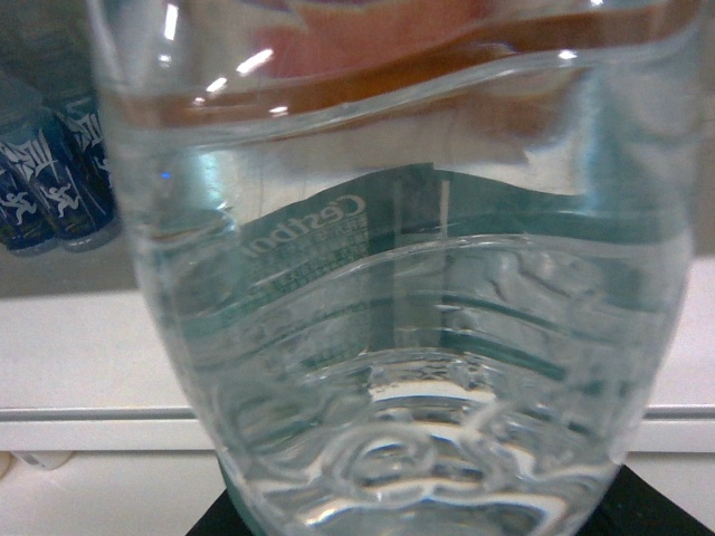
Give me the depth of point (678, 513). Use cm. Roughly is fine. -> Approximately 6 cm.
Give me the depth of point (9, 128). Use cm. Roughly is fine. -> Approximately 40 cm.
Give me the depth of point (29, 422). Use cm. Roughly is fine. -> Approximately 33 cm.
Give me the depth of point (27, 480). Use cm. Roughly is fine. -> Approximately 62 cm.
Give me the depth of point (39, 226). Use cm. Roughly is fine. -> Approximately 48 cm.
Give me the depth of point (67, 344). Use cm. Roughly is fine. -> Approximately 38 cm.
